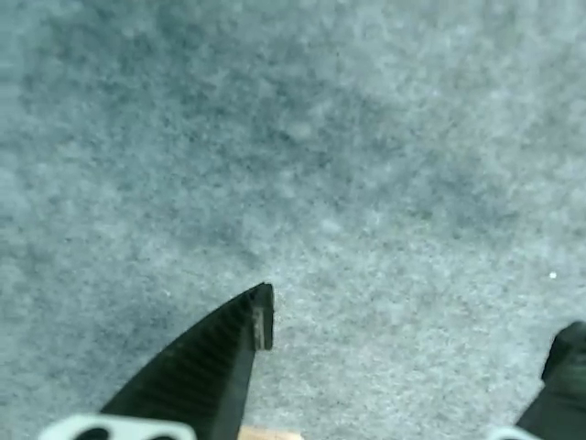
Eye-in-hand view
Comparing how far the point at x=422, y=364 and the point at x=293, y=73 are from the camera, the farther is the point at x=422, y=364.
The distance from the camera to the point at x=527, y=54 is 10.7 cm.
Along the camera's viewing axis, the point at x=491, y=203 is 12.2 cm out.
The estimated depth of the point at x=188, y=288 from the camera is 13.1 cm.
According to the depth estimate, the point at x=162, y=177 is 11.9 cm from the camera.
